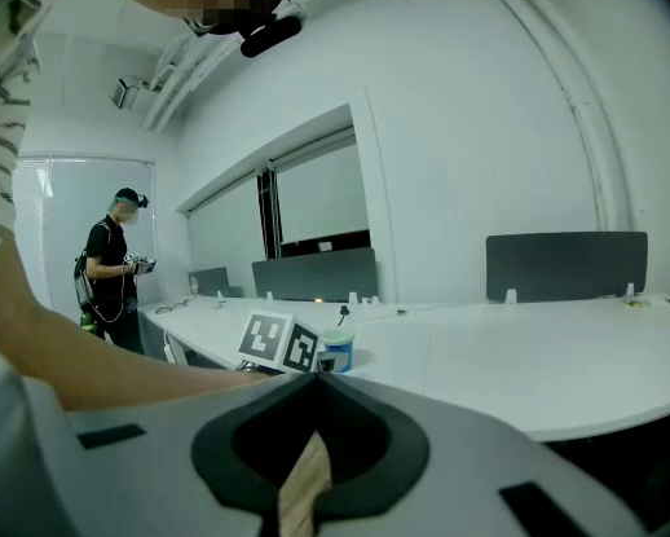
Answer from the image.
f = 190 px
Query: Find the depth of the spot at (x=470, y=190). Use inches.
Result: Roughly 27.2 inches.
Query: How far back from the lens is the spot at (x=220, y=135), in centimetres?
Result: Depth: 133.1 centimetres.
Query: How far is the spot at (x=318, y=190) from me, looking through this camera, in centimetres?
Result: I'd estimate 120.3 centimetres.
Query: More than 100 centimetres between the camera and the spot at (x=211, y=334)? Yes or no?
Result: no
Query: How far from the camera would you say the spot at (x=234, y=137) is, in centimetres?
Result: Somewhere near 124.7 centimetres.
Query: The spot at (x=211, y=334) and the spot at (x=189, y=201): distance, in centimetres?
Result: Around 174.9 centimetres, point to point.
